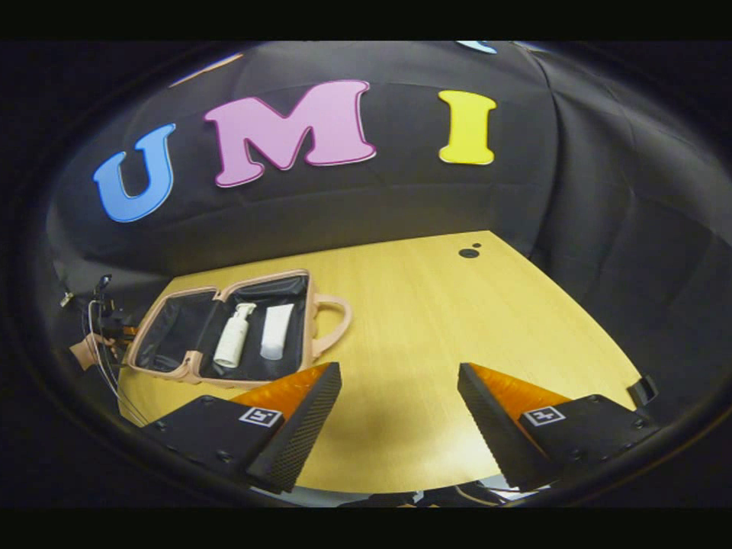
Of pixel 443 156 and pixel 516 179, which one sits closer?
pixel 443 156

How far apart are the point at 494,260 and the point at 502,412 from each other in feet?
1.896

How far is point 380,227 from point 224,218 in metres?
0.420

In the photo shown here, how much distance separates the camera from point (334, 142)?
0.457 m

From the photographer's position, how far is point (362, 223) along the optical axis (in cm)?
63.1

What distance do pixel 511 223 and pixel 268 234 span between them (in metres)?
0.765

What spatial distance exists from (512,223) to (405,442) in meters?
0.795

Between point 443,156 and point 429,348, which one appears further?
point 443,156

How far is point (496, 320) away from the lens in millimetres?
401

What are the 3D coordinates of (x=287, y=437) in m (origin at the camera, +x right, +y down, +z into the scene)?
(-0.032, 0.067, 0.067)

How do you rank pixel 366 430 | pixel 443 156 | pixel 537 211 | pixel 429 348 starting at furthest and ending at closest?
pixel 537 211, pixel 443 156, pixel 429 348, pixel 366 430

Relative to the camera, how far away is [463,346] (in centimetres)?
36.7

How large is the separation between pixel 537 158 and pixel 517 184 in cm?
13.5

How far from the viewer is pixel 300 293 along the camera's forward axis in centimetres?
52.1

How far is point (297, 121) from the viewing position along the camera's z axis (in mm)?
404

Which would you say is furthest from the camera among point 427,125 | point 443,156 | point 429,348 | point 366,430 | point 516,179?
point 516,179

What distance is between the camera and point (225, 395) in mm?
331

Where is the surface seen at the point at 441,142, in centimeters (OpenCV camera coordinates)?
(17.4, -37.1, 49.0)

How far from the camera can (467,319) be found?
418 mm

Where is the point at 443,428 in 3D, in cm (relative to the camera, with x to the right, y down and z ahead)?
(9.8, 23.7, 25.2)

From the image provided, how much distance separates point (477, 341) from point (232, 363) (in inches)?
17.53

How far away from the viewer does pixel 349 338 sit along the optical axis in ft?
1.386
